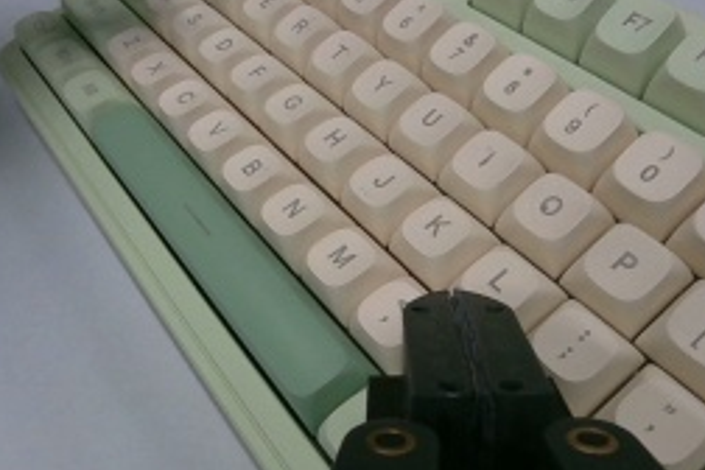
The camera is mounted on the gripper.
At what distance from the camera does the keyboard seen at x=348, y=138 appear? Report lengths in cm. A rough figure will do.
15 cm
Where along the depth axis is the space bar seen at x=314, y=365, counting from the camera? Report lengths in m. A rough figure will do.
0.12 m
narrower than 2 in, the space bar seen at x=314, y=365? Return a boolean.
true
